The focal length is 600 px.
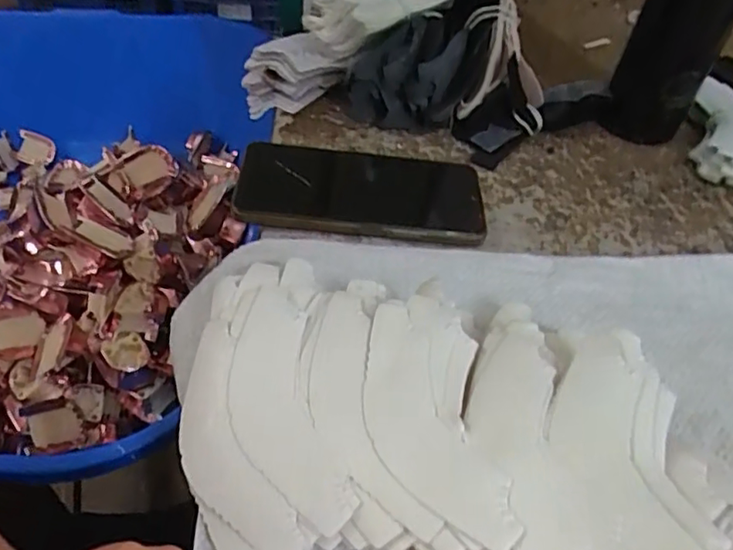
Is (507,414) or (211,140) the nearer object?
(507,414)

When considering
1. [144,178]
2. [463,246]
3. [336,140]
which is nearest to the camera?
[463,246]

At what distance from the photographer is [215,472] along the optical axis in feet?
0.849

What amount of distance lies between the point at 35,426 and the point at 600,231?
426 mm

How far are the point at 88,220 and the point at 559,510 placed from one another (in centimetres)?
41.8

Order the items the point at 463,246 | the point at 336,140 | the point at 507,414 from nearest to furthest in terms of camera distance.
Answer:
the point at 507,414 → the point at 463,246 → the point at 336,140

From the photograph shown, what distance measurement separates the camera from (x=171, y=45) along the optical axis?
0.750 meters

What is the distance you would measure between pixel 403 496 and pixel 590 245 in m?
0.241

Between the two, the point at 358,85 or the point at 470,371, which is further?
the point at 358,85

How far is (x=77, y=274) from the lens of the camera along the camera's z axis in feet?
1.539

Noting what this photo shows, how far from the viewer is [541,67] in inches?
24.00

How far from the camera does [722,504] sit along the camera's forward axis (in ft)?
0.769

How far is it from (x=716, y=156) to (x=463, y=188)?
209mm

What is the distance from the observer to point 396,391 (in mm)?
270

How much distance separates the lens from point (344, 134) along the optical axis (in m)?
0.466

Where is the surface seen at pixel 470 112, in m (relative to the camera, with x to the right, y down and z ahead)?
(0.082, -0.128, 0.477)

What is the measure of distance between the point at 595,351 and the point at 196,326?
0.213 meters

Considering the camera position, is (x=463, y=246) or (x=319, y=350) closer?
(x=319, y=350)

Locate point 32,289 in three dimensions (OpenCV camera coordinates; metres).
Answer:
(-0.267, 0.011, 0.471)

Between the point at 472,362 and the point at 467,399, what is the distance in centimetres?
2.0

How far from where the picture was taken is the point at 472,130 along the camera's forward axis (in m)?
0.478

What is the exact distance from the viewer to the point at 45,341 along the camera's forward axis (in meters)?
0.461

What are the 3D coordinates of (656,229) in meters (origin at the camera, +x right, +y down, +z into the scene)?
(0.201, -0.032, 0.424)
